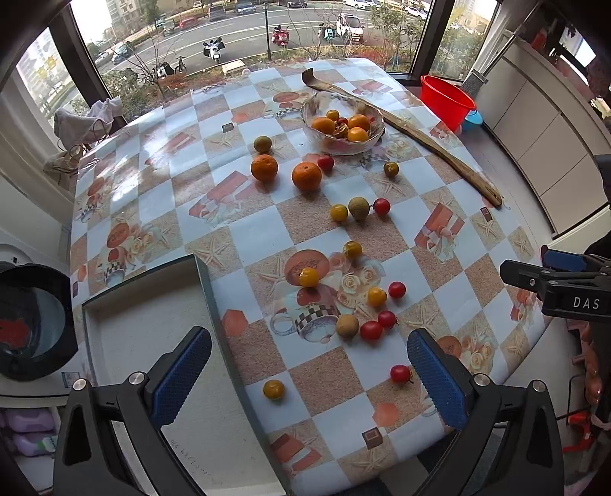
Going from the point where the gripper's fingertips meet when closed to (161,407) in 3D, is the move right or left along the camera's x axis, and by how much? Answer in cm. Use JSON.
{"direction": "left", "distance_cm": 5.1}

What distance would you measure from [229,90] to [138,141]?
219 mm

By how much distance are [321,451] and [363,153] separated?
41.2 cm

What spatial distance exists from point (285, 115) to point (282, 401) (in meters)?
0.436

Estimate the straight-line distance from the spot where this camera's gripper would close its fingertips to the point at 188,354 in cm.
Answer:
6.8

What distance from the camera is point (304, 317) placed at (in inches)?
10.10

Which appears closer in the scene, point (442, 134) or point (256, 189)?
point (256, 189)

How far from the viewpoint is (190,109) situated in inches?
14.50

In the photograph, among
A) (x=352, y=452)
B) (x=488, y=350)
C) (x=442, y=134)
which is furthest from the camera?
(x=442, y=134)

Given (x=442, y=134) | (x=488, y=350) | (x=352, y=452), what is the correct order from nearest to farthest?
1. (x=352, y=452)
2. (x=488, y=350)
3. (x=442, y=134)

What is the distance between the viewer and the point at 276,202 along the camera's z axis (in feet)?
0.992

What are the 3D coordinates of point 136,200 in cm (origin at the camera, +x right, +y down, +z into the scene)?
(-27.9, -9.8, 30.2)

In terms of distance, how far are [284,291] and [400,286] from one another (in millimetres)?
133

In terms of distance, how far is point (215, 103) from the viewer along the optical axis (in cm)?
37.4

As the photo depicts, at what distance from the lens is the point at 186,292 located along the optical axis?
0.257m

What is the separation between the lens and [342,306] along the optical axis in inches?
10.29

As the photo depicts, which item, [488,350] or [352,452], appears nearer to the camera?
[352,452]

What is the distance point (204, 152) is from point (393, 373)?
0.414 meters

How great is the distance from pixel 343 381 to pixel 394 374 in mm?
56

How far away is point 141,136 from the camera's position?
350mm

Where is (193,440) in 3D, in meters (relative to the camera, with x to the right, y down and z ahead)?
(-0.136, 0.214, 0.194)

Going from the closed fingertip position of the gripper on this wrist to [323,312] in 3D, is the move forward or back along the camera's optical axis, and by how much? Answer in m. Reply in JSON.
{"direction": "forward", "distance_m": 0.128}

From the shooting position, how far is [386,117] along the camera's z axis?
35.5 centimetres

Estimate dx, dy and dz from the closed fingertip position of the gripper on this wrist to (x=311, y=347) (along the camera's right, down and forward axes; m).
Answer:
(0.004, 0.060, 0.116)

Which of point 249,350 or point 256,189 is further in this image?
point 256,189

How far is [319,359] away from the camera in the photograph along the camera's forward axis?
0.794 ft

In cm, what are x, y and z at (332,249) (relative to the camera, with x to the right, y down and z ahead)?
(3.0, -1.3, 28.3)
